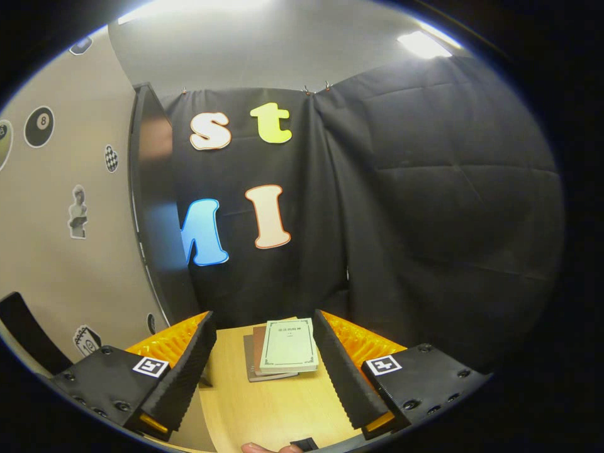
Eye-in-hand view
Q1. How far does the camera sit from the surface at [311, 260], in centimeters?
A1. Approximately 92.6 cm

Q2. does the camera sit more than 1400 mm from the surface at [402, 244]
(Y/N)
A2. N

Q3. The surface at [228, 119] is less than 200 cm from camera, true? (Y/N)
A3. Y

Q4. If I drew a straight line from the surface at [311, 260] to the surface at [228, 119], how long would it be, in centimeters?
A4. Approximately 85.7 cm

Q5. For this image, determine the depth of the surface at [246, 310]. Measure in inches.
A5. Approximately 33.1 in

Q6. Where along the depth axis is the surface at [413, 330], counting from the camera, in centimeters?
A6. Approximately 65.0 cm

